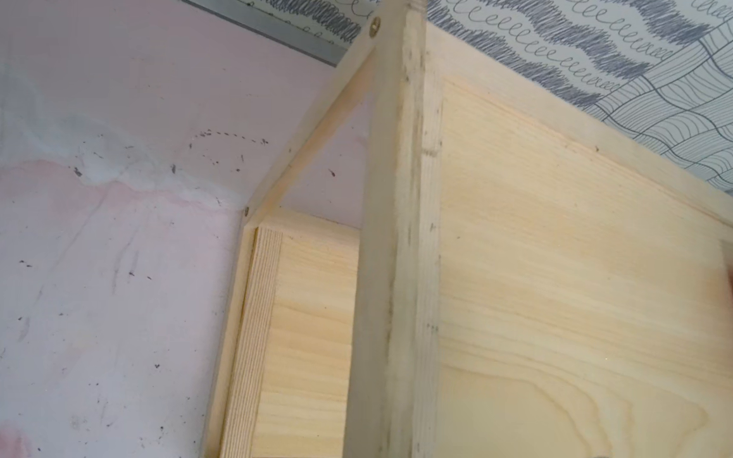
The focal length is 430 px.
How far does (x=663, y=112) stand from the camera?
1.667 ft

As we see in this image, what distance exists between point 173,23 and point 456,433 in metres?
0.357

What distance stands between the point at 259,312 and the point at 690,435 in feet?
0.808

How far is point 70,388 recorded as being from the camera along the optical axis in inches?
9.99

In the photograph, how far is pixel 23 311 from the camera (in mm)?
254

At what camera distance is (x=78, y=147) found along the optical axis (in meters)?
0.294

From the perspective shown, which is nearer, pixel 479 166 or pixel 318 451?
pixel 479 166

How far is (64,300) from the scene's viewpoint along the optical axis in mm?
265

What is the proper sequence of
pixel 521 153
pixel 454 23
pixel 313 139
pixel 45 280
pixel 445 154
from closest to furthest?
pixel 445 154
pixel 521 153
pixel 313 139
pixel 45 280
pixel 454 23

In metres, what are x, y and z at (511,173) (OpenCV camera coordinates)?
(0.057, -0.020, 0.165)

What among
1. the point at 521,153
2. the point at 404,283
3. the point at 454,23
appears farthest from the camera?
the point at 454,23

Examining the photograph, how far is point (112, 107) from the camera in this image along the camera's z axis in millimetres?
311

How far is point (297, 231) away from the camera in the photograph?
32.5 centimetres

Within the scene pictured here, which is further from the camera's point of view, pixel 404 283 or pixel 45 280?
pixel 45 280

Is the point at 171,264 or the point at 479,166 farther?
the point at 171,264

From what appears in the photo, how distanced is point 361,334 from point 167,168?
0.838 ft

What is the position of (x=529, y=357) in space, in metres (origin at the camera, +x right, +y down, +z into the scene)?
(0.057, 0.042, 0.144)

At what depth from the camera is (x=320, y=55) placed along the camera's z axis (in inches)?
16.98

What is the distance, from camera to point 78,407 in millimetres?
253

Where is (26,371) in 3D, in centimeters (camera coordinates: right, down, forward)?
(-19.1, 7.6, 24.7)

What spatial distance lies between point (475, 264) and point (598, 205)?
3.33 inches

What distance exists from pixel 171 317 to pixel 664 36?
49.2 centimetres

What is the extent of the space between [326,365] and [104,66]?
0.255 meters
